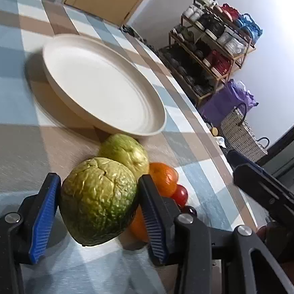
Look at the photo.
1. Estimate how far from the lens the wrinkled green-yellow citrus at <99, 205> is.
I'd estimate 100 mm.
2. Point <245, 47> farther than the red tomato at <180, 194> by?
Point <245, 47> is 1193 mm farther back.
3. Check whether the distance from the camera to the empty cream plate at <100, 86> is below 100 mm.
No
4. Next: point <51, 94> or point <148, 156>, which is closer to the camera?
Point <51, 94> is closer to the camera.
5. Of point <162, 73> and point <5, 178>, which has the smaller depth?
It's point <5, 178>.
